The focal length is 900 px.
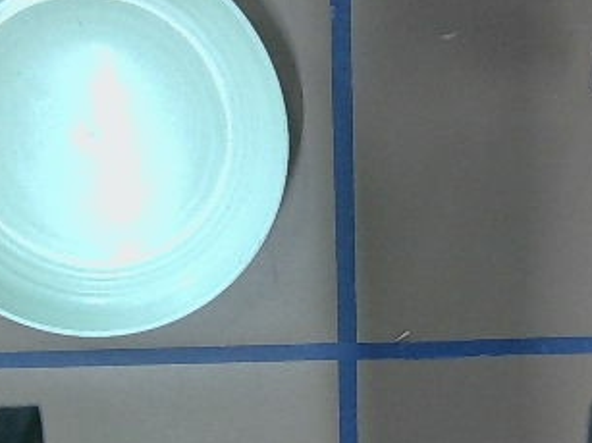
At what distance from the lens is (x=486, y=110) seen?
1.448ft

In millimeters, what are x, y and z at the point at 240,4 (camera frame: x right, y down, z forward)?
(-27, -103, 427)

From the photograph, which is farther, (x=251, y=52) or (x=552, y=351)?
(x=552, y=351)

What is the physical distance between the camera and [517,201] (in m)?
0.46

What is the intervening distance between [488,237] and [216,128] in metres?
0.15

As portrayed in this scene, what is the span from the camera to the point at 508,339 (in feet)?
1.57

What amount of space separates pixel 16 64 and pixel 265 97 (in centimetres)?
12.2

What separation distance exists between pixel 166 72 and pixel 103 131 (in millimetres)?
44

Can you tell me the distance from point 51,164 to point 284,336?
0.15 m

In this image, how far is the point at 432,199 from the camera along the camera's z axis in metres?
0.46

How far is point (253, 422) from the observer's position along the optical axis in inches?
19.48

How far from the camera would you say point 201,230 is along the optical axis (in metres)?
0.45

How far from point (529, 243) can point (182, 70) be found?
7.63 inches

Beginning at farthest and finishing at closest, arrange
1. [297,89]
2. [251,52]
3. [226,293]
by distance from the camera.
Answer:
[226,293], [297,89], [251,52]

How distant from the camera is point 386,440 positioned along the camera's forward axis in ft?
1.63

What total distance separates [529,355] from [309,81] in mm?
185

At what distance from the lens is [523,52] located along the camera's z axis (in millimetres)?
433

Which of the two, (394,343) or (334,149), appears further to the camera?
(394,343)

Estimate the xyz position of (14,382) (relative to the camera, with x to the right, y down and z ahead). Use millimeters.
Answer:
(-154, 88, 489)

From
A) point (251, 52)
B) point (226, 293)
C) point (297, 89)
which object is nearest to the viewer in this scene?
point (251, 52)

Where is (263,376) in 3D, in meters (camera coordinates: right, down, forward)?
(-0.018, 0.083, 0.486)

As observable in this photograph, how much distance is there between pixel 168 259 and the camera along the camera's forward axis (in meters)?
0.45

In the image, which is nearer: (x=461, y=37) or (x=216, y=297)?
(x=461, y=37)
